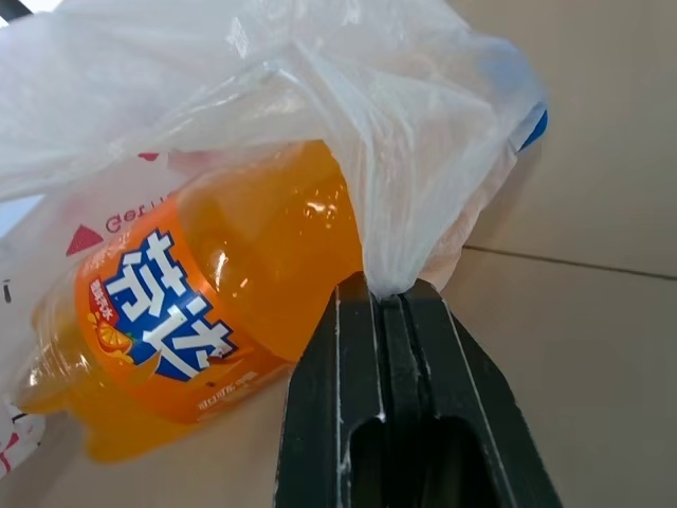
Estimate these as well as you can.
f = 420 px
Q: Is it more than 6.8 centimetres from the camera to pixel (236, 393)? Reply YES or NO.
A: YES
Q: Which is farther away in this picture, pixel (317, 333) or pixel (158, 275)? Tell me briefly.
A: Pixel (158, 275) is further.
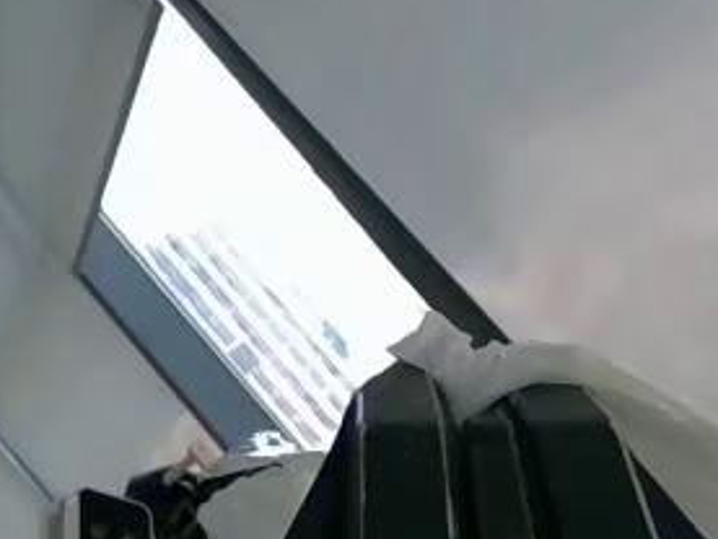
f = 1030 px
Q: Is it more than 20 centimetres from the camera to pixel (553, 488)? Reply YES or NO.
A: NO
